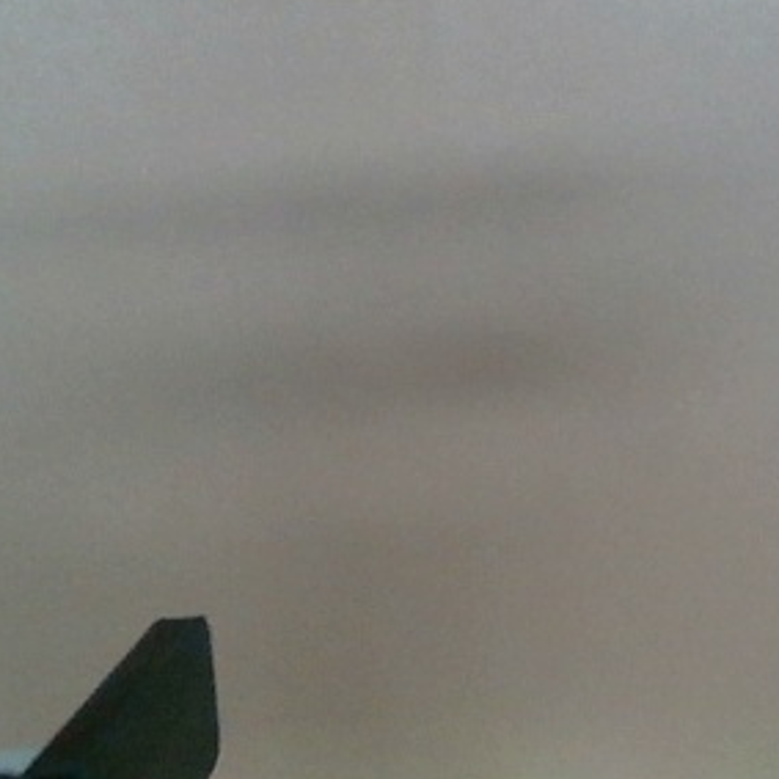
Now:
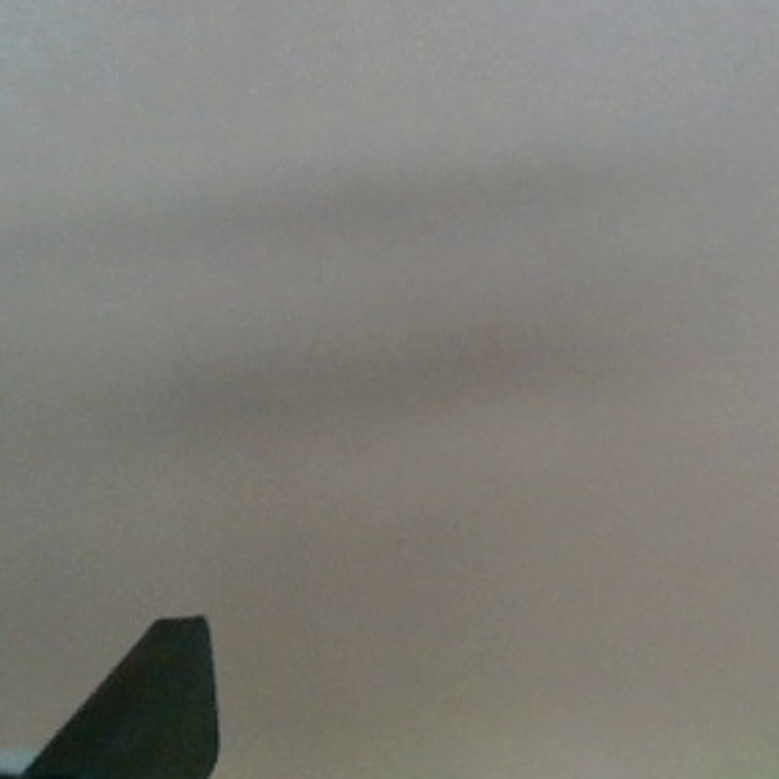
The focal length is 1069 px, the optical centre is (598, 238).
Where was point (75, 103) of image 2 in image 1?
[165, 91]
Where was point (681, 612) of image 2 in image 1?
[731, 630]
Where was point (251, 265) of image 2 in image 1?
[328, 261]
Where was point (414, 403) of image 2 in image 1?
[479, 406]
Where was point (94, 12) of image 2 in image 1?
[190, 3]
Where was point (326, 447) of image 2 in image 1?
[389, 445]
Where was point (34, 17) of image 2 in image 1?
[130, 5]
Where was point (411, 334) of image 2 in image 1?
[481, 338]
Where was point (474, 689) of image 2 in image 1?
[520, 694]
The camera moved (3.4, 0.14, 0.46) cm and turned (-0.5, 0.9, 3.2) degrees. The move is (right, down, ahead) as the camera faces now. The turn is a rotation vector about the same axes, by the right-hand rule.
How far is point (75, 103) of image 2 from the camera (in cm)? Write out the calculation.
Same point in image 1: (165, 91)
Lens distortion: small
Corrected for the turn = (165, 91) rotated by (0.5, -0.9, -3.2) degrees = (137, 106)
Shift in x = 137 - 75 = 62 px
Pixels from centre = 137 - 598 = -461 px
Depth = (focal length * move right - pixels from centre * move ahead) / shift = (1069 * 3.4 - (-461) * 0.46) / 62 = (3634.6 - (-212.06)) / 62 = 3846.66 / 62 = 62.0 cm
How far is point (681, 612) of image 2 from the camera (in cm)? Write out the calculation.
Same point in image 1: (731, 630)
Lens distortion: small
Corrected for the turn = (731, 630) rotated by (0.5, -0.9, -3.2) degrees = (735, 611)
Shift in x = 735 - 681 = 54 px
Pixels from centre = 735 - 598 = 137 px
Depth = (focal length * move right - pixels from centre * move ahead) / shift = (1069 * 3.4 - 137 * 0.46) / 54 = (3634.6 - 63.02) / 54 = 3571.58 / 54 = 66.1 cm
